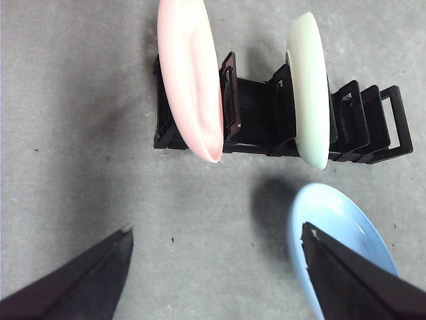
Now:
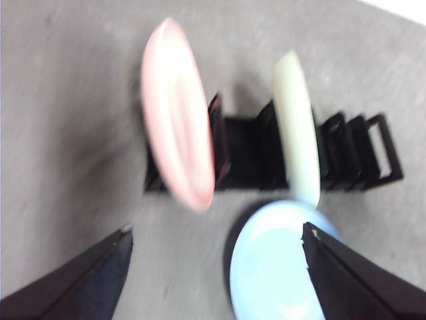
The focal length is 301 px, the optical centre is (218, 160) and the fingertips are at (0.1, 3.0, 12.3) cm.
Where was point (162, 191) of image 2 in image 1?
[172, 144]
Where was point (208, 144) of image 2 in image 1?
[218, 103]
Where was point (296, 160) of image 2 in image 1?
[307, 121]
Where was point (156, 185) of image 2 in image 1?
[166, 138]
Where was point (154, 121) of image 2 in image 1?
[169, 73]
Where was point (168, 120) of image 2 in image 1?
[183, 74]
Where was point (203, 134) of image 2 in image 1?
[214, 93]
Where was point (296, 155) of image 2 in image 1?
[308, 116]
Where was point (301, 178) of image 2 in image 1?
[311, 140]
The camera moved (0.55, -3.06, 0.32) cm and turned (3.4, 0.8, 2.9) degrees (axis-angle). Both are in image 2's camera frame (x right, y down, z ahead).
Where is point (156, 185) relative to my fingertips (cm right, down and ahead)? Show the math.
In image 1: (166, 138)
Lens distortion: small
Without the rotation = (166, 138) rotated by (-3.4, -0.8, -2.9) degrees = (161, 159)
Disparity in y = 159 - 185 = -26 px
Pixels from centre = 159 - 160 = -1 px
Depth = (focal length * move down - pixels from centre * move ahead) / disparity = (301 * (-3.06) - (-1) * 0.32) / (-26) = (-921.06 - (-0.32)) / (-26) = -920.74 / (-26) = 35.4 cm
Right of the camera = (x - centre x) * depth / focal length = (156 - 218) * 35.4 / 301 = -7.3 cm
Down from the camera = (y - centre y) * depth / focal length = (185 - 160) * 35.4 / 301 = 2.9 cm
From the fingertips = (right, down, depth) - fingertips = (-7.3, 2.9, 35.4) - (0.1, 3.0, 12.3) = (-7.4, -0.1, 23.1) cm
Would closing now pinch that exact spot? no
